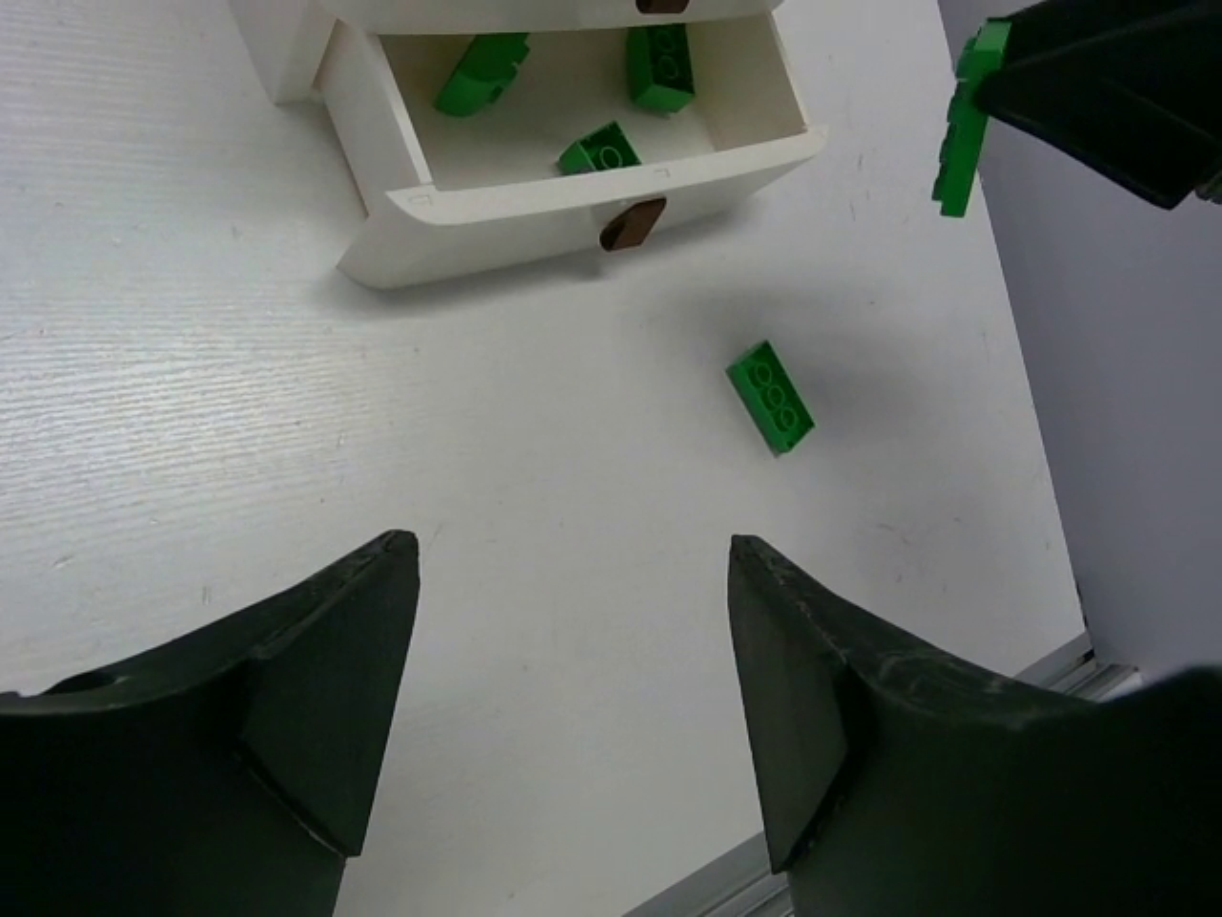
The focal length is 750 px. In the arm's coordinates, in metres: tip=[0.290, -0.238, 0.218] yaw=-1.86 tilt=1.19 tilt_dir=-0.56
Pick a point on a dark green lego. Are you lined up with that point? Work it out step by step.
Dark green lego: pixel (659, 58)
Spot straight below the gripper: (315, 592)
Offset right in the picture ≈ 0.148 m
Offset up in the picture ≈ 0.299 m
Picture right, in the arm's axes = (cos(yaw), sin(yaw)) = (cos(-1.86), sin(-1.86)) = (-0.285, -0.958)
Picture up, in the arm's axes = (-sin(yaw), cos(yaw)) = (0.958, -0.285)
Move = offset right * picture right + offset up * picture up = 0.148 * (-0.285, -0.958) + 0.299 * (0.958, -0.285) = (0.244, -0.227) m
Goal = tip + move = (0.290, -0.238) + (0.244, -0.227) = (0.534, -0.465) m
Distance to move = sqrt(0.244^2 + (-0.227)^2) = 0.333 m
Lined up (within 0.02 m)? 0.333 >= 0.02, so no
